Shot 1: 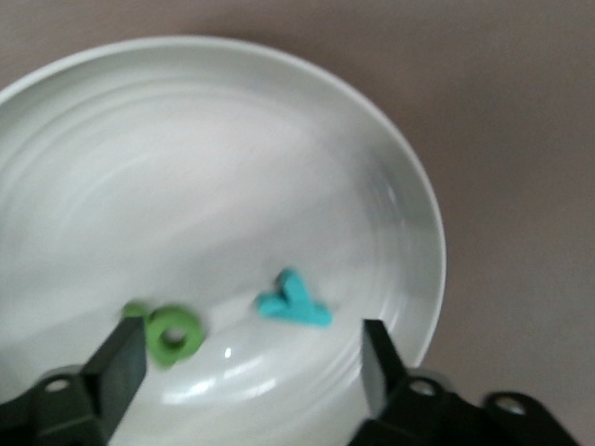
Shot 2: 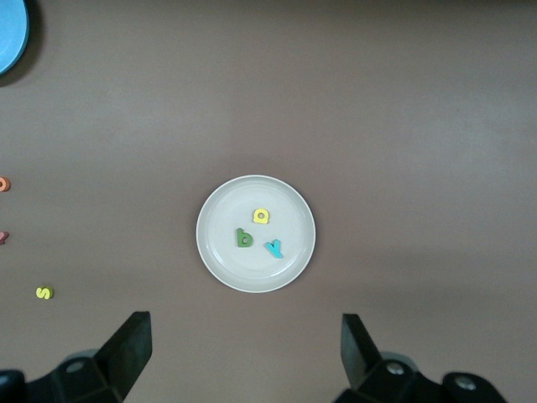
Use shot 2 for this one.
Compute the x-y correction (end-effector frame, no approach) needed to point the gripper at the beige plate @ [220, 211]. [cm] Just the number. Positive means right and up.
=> -7.1, 0.0
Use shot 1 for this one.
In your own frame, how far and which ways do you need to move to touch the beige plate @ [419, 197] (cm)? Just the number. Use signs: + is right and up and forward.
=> 6.2, 5.1, 1.1
